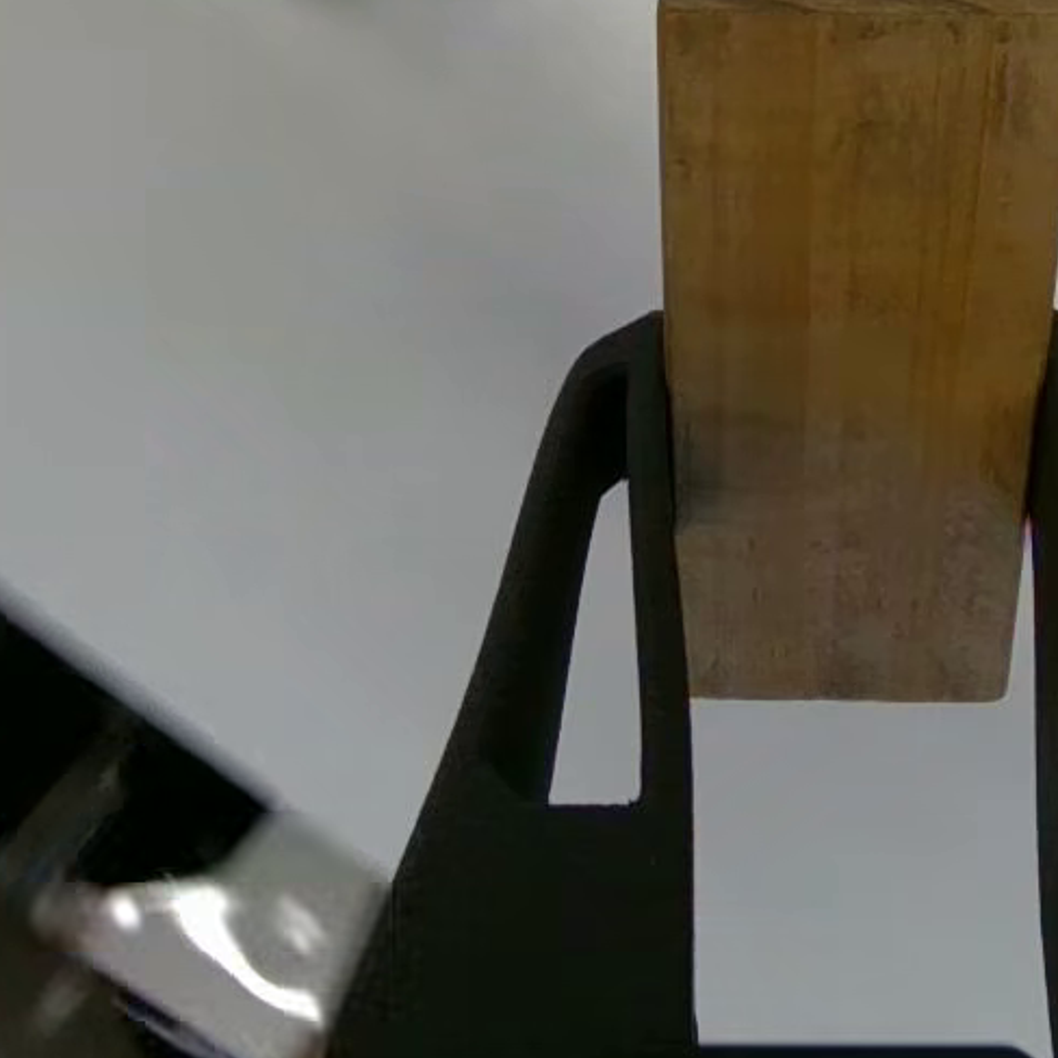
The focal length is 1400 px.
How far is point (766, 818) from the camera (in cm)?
31.5
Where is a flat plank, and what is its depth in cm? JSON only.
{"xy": [863, 330], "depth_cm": 11.8}
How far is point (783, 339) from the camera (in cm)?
11.8
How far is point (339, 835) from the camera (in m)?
0.32
